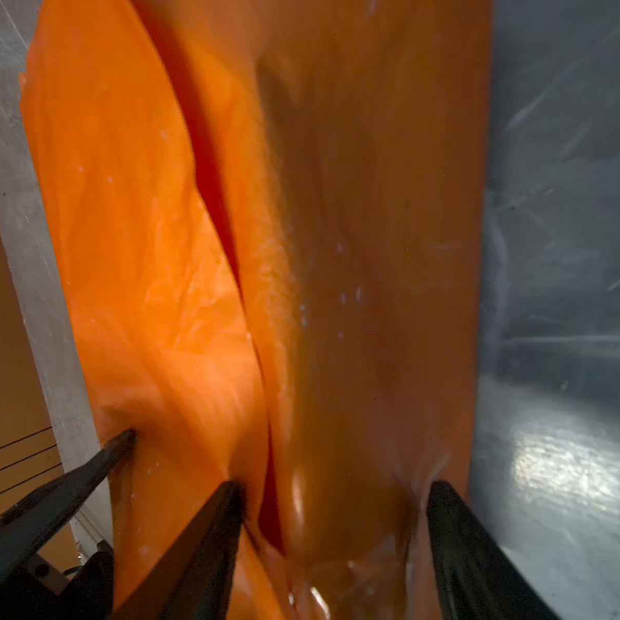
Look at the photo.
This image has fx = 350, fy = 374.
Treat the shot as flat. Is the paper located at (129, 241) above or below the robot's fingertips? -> above
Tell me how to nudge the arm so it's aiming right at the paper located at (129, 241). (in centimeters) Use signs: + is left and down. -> (5.5, -6.0)
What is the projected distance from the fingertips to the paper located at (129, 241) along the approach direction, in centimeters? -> 2.5
